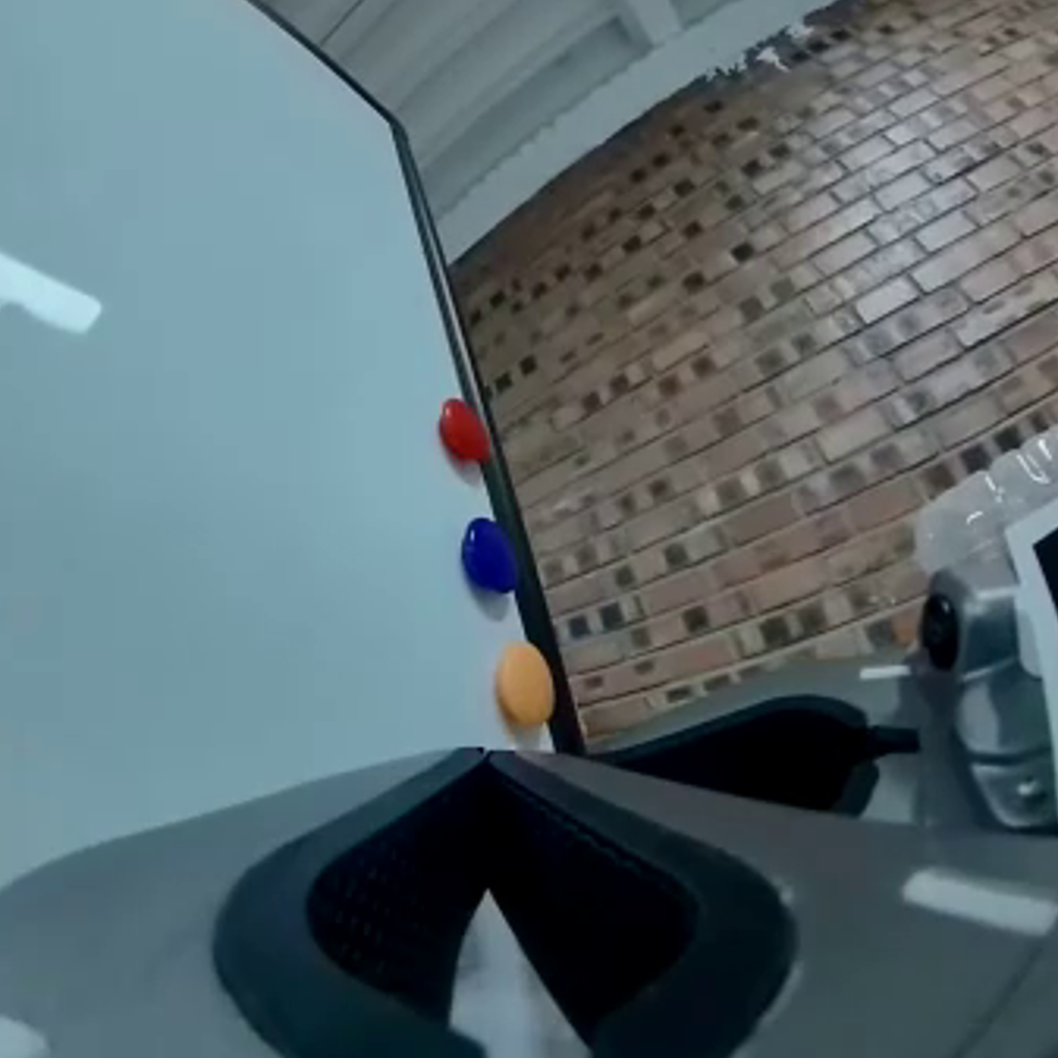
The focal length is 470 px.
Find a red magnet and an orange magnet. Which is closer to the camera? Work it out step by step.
Red magnet: at (459, 428), depth ≈ 18.8 cm
Orange magnet: at (522, 685), depth ≈ 15.4 cm
Comparison: 15.4 < 18.8
Answer: orange magnet
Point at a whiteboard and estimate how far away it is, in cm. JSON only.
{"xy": [76, 579], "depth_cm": 6.7}
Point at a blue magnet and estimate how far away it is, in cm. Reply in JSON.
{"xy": [488, 557], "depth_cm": 16.7}
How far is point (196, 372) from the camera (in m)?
0.103
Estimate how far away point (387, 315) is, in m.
0.195
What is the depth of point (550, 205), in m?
1.081
